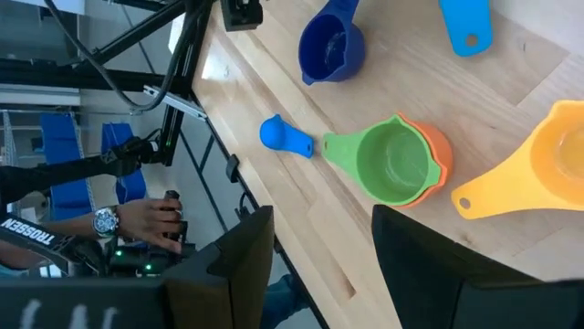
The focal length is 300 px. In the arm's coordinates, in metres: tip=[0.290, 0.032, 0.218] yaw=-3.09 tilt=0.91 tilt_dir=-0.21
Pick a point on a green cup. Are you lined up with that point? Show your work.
Green cup: at (381, 154)
Spot straight below the gripper: (496, 167)
Error right in the picture ≈ -0.109 m
Error up in the picture ≈ 0.000 m
Picture right, in the arm's axes = (cos(yaw), sin(yaw)) = (cos(-3.09), sin(-3.09)) = (-0.999, -0.052)
Picture up, in the arm's axes = (-sin(yaw), cos(yaw)) = (0.052, -0.999)
Move = error right × picture right + error up × picture up = -0.109 × (-0.999, -0.052) + 0.000 × (0.052, -0.999) = (0.109, 0.006) m
New position = tip + move = (0.290, 0.032) + (0.109, 0.006) = (0.399, 0.038) m
Length of the move = √(0.109² + 0.006²) = 0.109 m
Lined up (within 0.02 m)? 0.109 ≥ 0.02, so no
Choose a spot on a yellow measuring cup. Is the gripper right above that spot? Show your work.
Yellow measuring cup: at (536, 181)
Spot straight below the gripper: (496, 167)
Error right in the picture ≈ 0.026 m
Error up in the picture ≈ -0.006 m
Picture right, in the arm's axes = (cos(yaw), sin(yaw)) = (cos(-3.09), sin(-3.09)) = (-0.999, -0.052)
Picture up, in the arm's axes = (-sin(yaw), cos(yaw)) = (0.052, -0.999)
Move = error right × picture right + error up × picture up = 0.026 × (-0.999, -0.052) + (-0.006) × (0.052, -0.999) = (-0.026, 0.005) m
New position = tip + move = (0.290, 0.032) + (-0.026, 0.005) = (0.264, 0.037) m
Length of the move = √((-0.026)² + 0.005²) = 0.026 m
Lined up (within 0.02 m)? 0.026 ≥ 0.02, so no
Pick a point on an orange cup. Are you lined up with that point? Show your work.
Orange cup: at (436, 141)
Spot straight below the gripper: (496, 167)
Error right in the picture ≈ -0.047 m
Error up in the picture ≈ 0.017 m
Picture right, in the arm's axes = (cos(yaw), sin(yaw)) = (cos(-3.09), sin(-3.09)) = (-0.999, -0.052)
Picture up, in the arm's axes = (-sin(yaw), cos(yaw)) = (0.052, -0.999)
Move = error right × picture right + error up × picture up = -0.047 × (-0.999, -0.052) + 0.017 × (0.052, -0.999) = (0.048, -0.015) m
New position = tip + move = (0.290, 0.032) + (0.048, -0.015) = (0.338, 0.017) m
Length of the move = √(0.048² + (-0.015)²) = 0.050 m
Lined up (within 0.02 m)? 0.050 ≥ 0.02, so no
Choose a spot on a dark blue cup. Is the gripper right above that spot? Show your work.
Dark blue cup: at (331, 49)
Spot straight below the gripper: (496, 167)
Error right in the picture ≈ -0.197 m
Error up in the picture ≈ 0.123 m
Picture right, in the arm's axes = (cos(yaw), sin(yaw)) = (cos(-3.09), sin(-3.09)) = (-0.999, -0.052)
Picture up, in the arm's axes = (-sin(yaw), cos(yaw)) = (0.052, -0.999)
Move = error right × picture right + error up × picture up = -0.197 × (-0.999, -0.052) + 0.123 × (0.052, -0.999) = (0.203, -0.113) m
New position = tip + move = (0.290, 0.032) + (0.203, -0.113) = (0.493, -0.081) m
Length of the move = √(0.203² + (-0.113)²) = 0.232 m
Lined up (within 0.02 m)? 0.232 ≥ 0.02, so no
